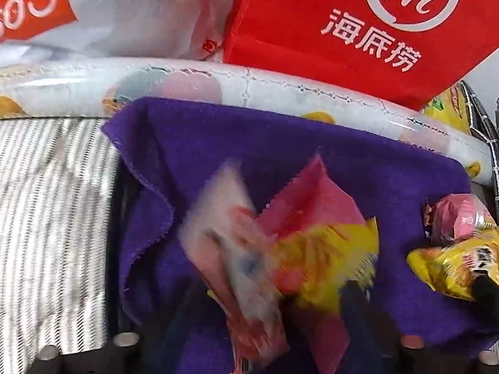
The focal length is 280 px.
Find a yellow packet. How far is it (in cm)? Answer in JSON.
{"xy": [318, 257], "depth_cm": 13.7}
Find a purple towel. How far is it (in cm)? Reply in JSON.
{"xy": [170, 143], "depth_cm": 18.0}
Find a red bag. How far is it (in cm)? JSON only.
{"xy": [387, 0], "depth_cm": 15.9}
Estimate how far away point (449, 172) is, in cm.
26.7
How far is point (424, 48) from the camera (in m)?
0.195
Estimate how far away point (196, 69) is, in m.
0.168
